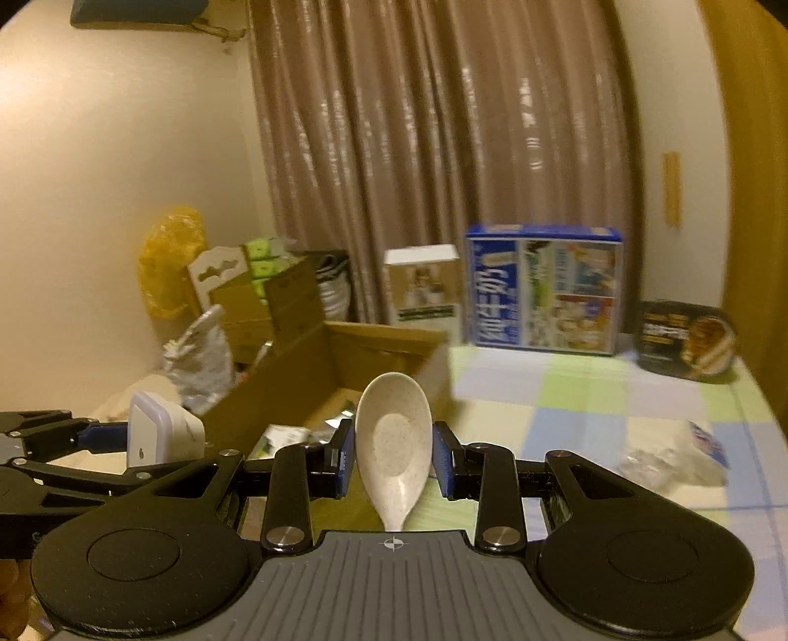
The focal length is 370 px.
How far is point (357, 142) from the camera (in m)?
1.528
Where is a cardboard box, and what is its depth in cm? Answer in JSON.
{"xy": [422, 276], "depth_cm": 66.1}
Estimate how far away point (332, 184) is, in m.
1.650
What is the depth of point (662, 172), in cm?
80.0
